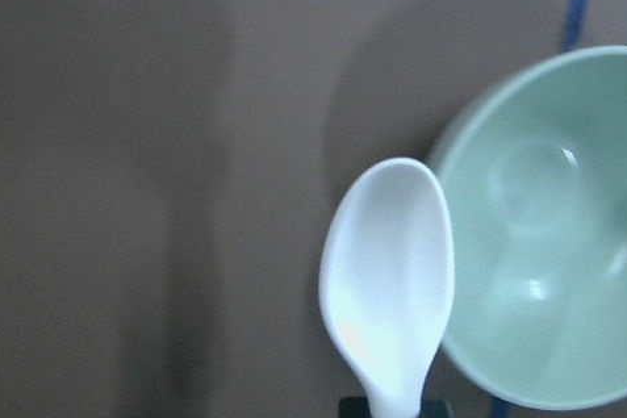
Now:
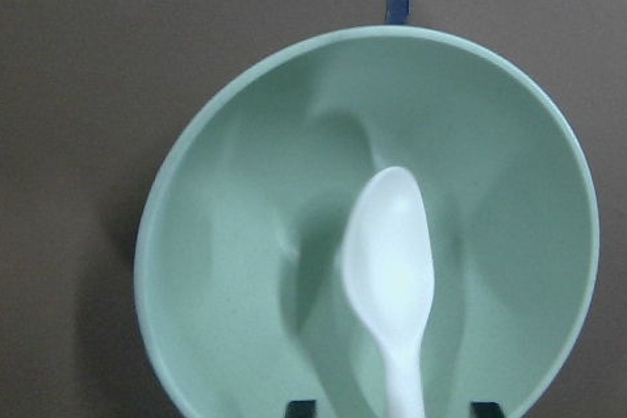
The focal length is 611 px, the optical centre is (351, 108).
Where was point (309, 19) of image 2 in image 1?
[505, 37]
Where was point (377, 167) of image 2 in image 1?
[558, 158]
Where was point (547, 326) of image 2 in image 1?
out of view
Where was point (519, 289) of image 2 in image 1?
out of view
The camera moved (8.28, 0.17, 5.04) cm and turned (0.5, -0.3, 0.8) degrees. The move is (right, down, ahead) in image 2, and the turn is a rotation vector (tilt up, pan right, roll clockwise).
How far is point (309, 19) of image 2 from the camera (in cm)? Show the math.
Same point in image 1: (505, 37)
Lens distortion: small
With the camera's turn undone = (505, 37) rotated by (-0.5, 0.3, -0.8) degrees = (507, 40)
Shift in x = 507 - 309 = 198 px
Pixels from centre = 507 - 351 = 156 px
Depth = (focal length * move right - pixels from centre * move ahead) / shift = (611 * 8.28 - 156 * 5.04) / 198 = (5059.08 - 786.24) / 198 = 4272.84 / 198 = 21.6 cm
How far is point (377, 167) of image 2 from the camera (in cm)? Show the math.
Same point in image 1: (558, 158)
Lens distortion: small
With the camera's turn undone = (558, 158) rotated by (-0.5, 0.3, -0.8) degrees = (562, 161)
Shift in x = 562 - 377 = 185 px
Pixels from centre = 562 - 351 = 211 px
Depth = (focal length * move right - pixels from centre * move ahead) / shift = (611 * 8.28 - 211 * 5.04) / 185 = (5059.08 - 1063.44) / 185 = 3995.64 / 185 = 21.6 cm
